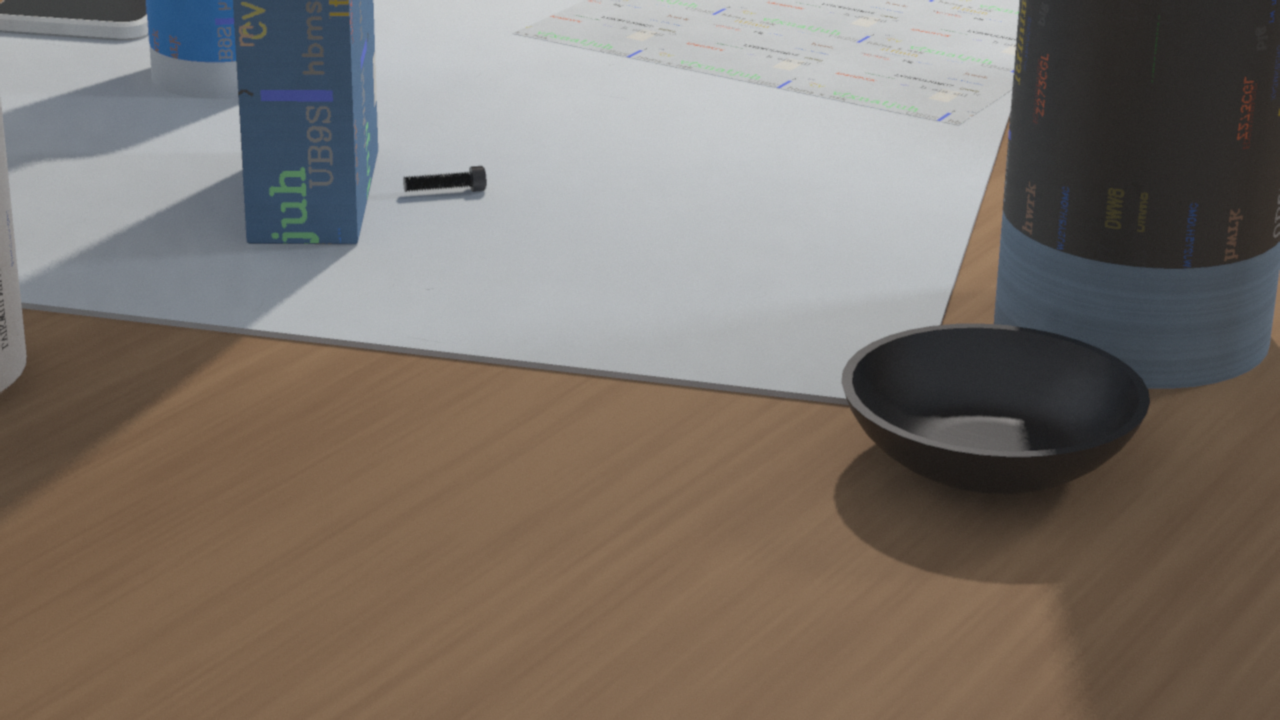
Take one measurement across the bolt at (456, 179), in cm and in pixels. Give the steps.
True size ~ 3.0 cm
Opposite edges: (403, 185), (486, 177)
Size in pixels = sqrt((486 - 403)**2 + (185 - 177)**2) = 83 px
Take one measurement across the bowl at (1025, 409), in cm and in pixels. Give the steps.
True size ~ 8.4 cm
Opposite edges: (850, 409), (1148, 409)
Size in pixels = 1148 - 850 = 298 px
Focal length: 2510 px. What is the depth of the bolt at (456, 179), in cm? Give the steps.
Depth = focal length * true size / size in pixels = 2510 * 3.0 / 83 = 90.7 cm
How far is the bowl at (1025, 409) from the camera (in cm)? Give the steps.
Depth = focal length * true size / size in pixels = 2510 * 8.4 / 298 = 70.8 cm
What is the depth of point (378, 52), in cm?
105.3
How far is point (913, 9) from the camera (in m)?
1.12
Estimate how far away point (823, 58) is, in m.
1.05
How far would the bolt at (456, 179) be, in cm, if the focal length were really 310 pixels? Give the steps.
Depth = focal length * true size / size in pixels = 310 * 3.0 / 83 = 11.2 cm
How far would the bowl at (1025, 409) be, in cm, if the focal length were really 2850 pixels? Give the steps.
Depth = focal length * true size / size in pixels = 2850 * 8.4 / 298 = 80.3 cm
